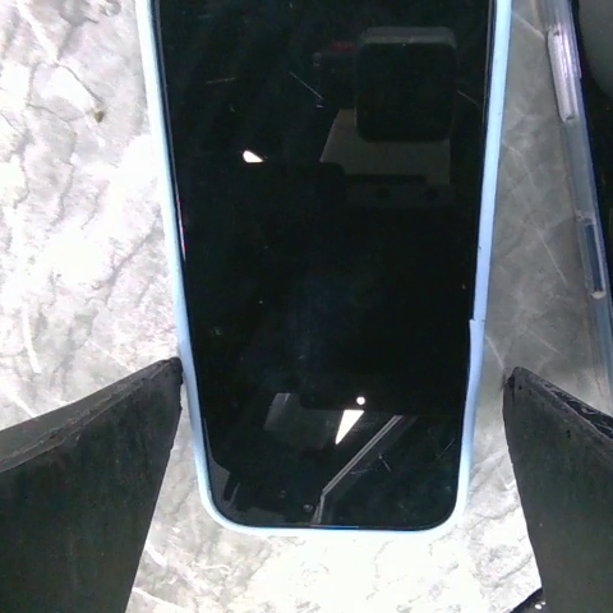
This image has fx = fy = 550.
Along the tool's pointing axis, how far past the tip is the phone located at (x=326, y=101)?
3.0 cm
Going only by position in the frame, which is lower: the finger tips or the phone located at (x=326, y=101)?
The finger tips
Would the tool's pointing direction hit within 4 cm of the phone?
Nope
